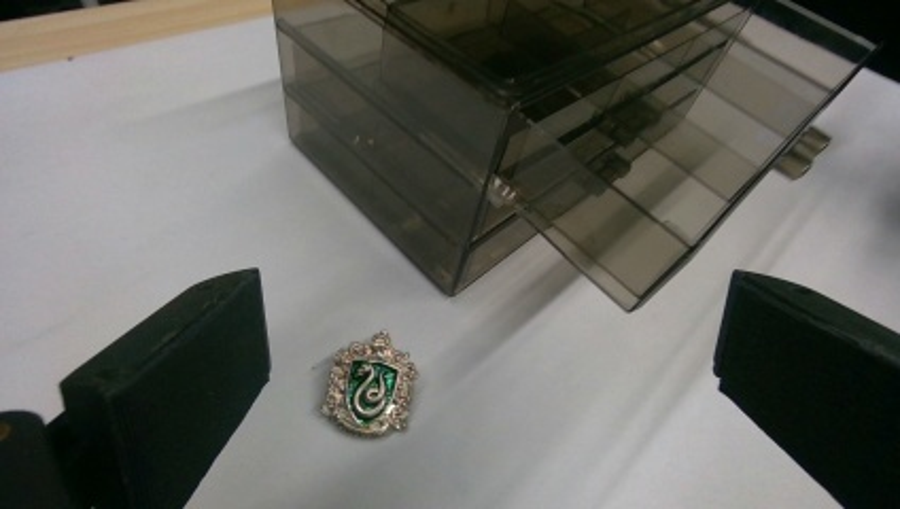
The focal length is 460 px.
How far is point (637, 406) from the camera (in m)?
0.203
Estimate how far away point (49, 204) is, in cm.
21.0
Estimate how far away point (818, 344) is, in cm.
6.8
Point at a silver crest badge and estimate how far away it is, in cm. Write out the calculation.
Position in the image: (372, 376)
Edge pixels: (359, 434), (385, 331)
Size in the image = √((385 - 359)² + (434 - 331)²) = 106 px
Real size ≈ 3.9 cm
Depth = focal length × real size / size in the image = 460 × 3.9 / 106 = 16.9 cm
